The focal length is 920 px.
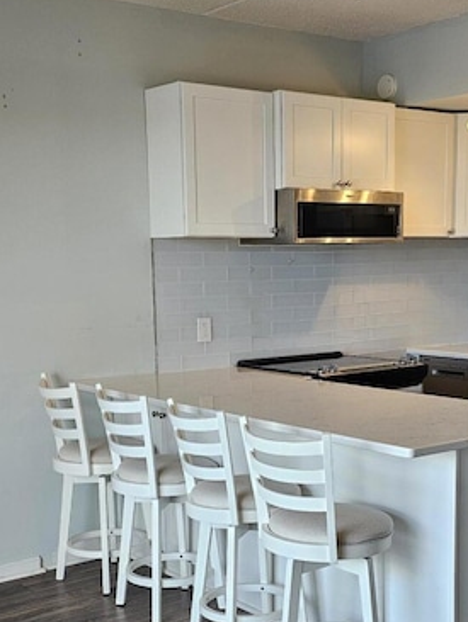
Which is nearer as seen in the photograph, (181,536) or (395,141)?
(181,536)

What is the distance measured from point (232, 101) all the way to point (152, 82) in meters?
0.42

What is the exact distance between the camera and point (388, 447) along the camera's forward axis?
2.77 metres

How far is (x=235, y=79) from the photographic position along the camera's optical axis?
5205 millimetres

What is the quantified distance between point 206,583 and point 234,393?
0.88 metres

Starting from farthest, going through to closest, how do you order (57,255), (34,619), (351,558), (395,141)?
(395,141), (57,255), (34,619), (351,558)

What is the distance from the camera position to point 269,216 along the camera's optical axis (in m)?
4.96

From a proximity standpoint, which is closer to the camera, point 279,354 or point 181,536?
point 181,536

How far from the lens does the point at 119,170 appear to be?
4772 millimetres

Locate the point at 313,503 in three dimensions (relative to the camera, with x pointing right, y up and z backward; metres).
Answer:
(0.25, -0.61, -2.82)

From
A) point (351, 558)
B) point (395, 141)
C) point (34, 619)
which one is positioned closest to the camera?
point (351, 558)

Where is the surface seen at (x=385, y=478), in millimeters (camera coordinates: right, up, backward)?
(538, -595, -3189)

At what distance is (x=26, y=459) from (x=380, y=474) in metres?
1.98

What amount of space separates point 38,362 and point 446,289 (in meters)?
2.87

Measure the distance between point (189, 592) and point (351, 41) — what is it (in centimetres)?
343

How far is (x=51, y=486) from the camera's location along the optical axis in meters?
4.54

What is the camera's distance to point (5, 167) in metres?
4.41

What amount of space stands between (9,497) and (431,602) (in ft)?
7.36

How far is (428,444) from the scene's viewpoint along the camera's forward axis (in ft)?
9.13

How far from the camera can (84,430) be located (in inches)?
165

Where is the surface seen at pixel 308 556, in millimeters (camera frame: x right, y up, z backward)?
(235, -774, -2812)

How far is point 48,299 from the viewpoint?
179 inches

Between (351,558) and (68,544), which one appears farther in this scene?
(68,544)
